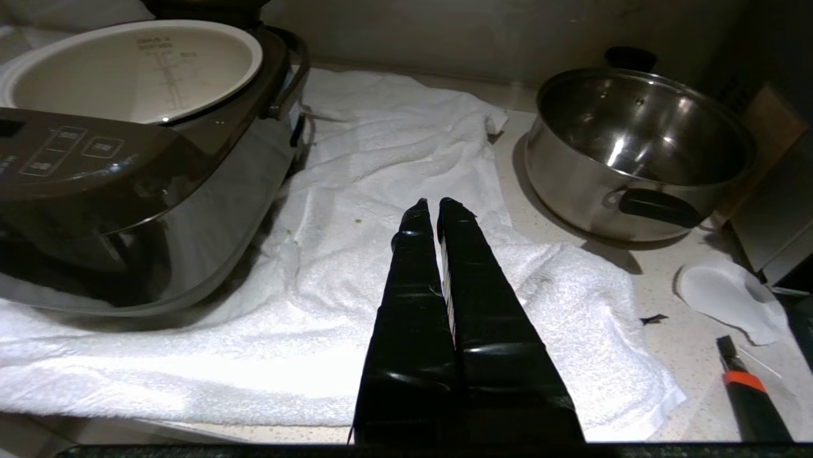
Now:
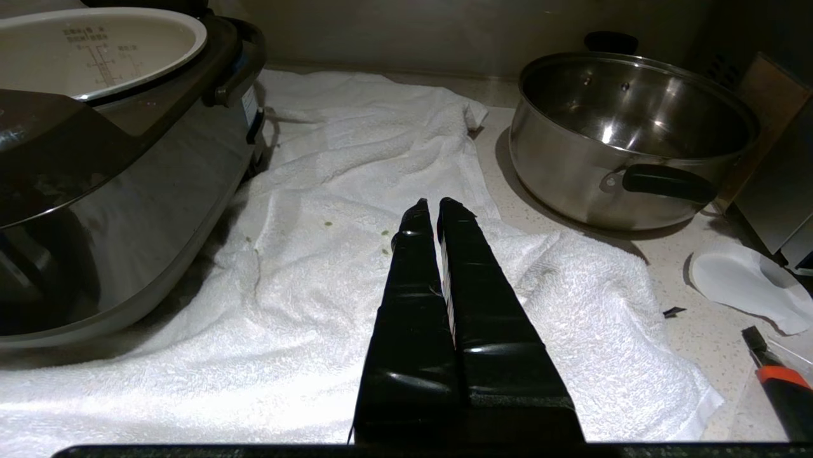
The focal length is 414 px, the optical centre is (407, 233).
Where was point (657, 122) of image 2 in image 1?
[666, 138]
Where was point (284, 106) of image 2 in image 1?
[320, 105]
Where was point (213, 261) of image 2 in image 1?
[259, 250]
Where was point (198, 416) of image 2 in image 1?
[251, 380]
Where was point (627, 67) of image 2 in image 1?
[643, 84]
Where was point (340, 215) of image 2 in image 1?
[368, 213]
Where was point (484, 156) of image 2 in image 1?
[501, 161]
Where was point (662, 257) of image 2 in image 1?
[655, 267]
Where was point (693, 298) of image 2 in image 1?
[678, 306]
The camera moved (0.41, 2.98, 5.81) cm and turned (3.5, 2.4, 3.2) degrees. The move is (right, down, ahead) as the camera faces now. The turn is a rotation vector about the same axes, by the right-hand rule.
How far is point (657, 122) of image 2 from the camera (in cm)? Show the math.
In image 1: (666, 138)
Lens distortion: small
Corrected for the turn = (666, 138) rotated by (-3.5, -2.4, -3.2) degrees = (635, 153)
Shift in y = 153 - 122 = 31 px
Pixels from centre = 153 - 233 = -80 px
Depth = (focal length * move down - pixels from centre * move ahead) / shift = (414 * 2.98 - (-80) * 5.81) / 31 = (1233.72 - (-464.8)) / 31 = 1698.52 / 31 = 54.8 cm
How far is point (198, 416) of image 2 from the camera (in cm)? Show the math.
In image 1: (251, 380)
Lens distortion: small
Corrected for the turn = (251, 380) rotated by (-3.5, -2.4, -3.2) degrees = (236, 421)
Shift in x = 236 - 198 = 38 px
Pixels from centre = 236 - 407 = -171 px
Depth = (focal length * move right - pixels from centre * move ahead) / shift = (414 * 0.41 - (-171) * 5.81) / 38 = (169.74 - (-993.51)) / 38 = 1163.25 / 38 = 30.6 cm
